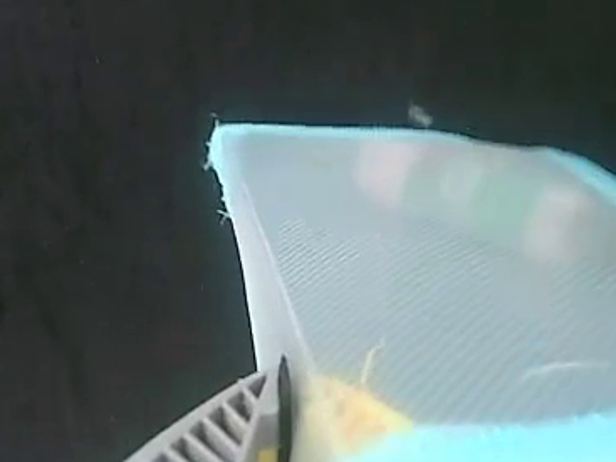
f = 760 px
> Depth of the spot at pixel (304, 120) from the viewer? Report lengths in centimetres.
26.1 cm
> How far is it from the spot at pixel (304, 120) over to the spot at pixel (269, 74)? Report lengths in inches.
0.7 in
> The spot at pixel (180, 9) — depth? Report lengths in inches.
10.4 in
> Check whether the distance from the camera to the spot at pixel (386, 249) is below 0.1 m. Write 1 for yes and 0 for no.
0
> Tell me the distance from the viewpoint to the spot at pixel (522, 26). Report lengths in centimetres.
25.3 cm
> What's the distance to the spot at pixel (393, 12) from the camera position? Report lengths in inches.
10.1 in
